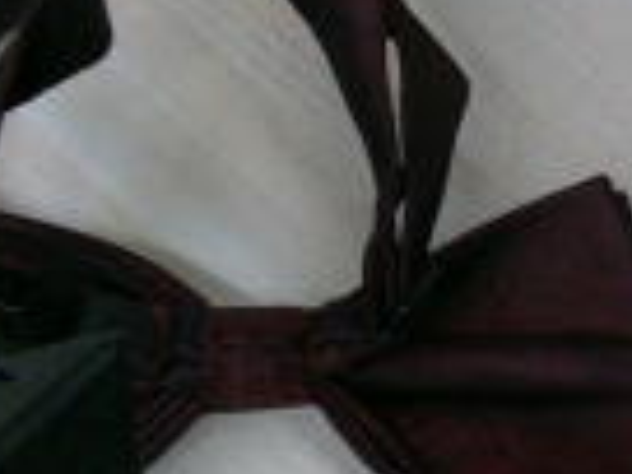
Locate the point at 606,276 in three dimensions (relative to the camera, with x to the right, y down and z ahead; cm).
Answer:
(4.3, 0.6, 14.6)

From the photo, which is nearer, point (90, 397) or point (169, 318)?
point (90, 397)

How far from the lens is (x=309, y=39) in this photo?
0.554 ft

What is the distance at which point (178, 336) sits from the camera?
151mm

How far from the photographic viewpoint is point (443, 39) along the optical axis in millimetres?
165

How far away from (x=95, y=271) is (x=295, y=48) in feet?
0.154

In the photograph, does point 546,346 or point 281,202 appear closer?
point 546,346

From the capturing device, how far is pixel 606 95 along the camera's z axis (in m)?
0.160

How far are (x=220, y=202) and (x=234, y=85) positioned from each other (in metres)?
0.019

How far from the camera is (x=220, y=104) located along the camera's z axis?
17.1 cm

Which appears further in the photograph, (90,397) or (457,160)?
(457,160)

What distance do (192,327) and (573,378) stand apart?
0.181ft

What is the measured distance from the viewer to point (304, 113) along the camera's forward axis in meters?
0.168

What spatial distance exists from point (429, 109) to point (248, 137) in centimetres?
3.9

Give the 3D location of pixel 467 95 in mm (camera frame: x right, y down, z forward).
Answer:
(22, -21, 148)

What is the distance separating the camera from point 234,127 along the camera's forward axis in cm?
17.0

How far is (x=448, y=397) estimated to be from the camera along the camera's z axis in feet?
0.472
